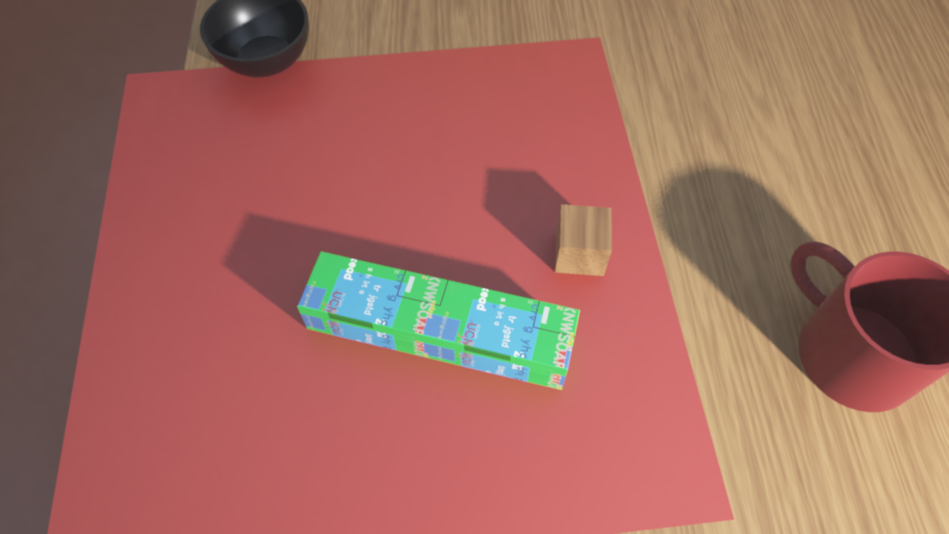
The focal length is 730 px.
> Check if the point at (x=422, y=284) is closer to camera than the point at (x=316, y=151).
Yes
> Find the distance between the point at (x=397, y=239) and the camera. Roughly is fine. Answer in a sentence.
The distance from the camera to the point at (x=397, y=239) is 0.56 m.
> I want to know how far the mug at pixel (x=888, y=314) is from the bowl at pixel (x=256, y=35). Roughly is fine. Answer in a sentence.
In the real scene, the mug at pixel (x=888, y=314) and the bowl at pixel (x=256, y=35) are separated by 0.57 m, point to point.
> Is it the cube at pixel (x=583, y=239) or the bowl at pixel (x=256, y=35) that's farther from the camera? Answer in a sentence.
Of the cube at pixel (x=583, y=239) and the bowl at pixel (x=256, y=35), the more distant from the viewpoint is the bowl.
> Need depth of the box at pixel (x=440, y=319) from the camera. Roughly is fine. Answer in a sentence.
The camera is separated from the box at pixel (x=440, y=319) by 0.49 m.
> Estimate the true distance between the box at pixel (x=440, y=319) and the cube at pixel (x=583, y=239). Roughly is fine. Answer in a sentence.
As the crow flies, the box at pixel (x=440, y=319) to the cube at pixel (x=583, y=239) is 0.12 m.
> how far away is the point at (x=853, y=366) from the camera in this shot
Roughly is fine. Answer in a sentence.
The point at (x=853, y=366) is at a depth of 0.46 m.
